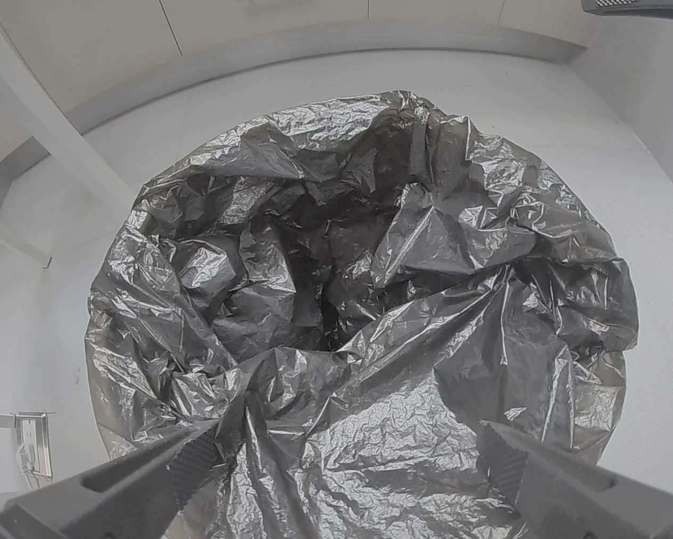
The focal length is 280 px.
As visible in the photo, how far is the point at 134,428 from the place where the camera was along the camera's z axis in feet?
0.254

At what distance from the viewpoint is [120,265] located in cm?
10.8

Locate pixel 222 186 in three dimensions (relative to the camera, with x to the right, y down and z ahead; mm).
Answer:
(-63, -46, 146)

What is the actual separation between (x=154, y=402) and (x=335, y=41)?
0.860 m

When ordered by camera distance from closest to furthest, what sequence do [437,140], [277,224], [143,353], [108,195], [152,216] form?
[143,353]
[152,216]
[437,140]
[277,224]
[108,195]

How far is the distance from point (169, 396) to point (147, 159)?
628 mm

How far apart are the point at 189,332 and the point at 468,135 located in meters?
0.170

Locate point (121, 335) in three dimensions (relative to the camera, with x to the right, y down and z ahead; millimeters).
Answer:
(-91, 26, 97)

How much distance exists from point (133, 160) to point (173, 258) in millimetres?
604

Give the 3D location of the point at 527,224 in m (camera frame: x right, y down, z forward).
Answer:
(0.083, -0.021, 0.105)

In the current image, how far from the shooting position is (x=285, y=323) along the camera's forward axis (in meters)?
0.163

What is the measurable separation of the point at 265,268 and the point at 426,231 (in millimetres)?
97

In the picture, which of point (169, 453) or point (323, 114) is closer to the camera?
point (169, 453)

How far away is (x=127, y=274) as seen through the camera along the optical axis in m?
0.107

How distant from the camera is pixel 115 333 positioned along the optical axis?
0.316ft

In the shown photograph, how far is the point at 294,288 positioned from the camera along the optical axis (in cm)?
17.2

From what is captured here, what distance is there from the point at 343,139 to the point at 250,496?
0.170 metres

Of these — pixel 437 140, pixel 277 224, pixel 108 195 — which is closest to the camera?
pixel 437 140

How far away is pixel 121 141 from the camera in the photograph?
1.865 feet

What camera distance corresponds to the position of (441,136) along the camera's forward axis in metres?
0.142

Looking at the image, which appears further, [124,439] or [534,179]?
[534,179]

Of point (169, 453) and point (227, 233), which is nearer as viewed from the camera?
point (169, 453)

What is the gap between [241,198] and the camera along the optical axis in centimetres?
15.3
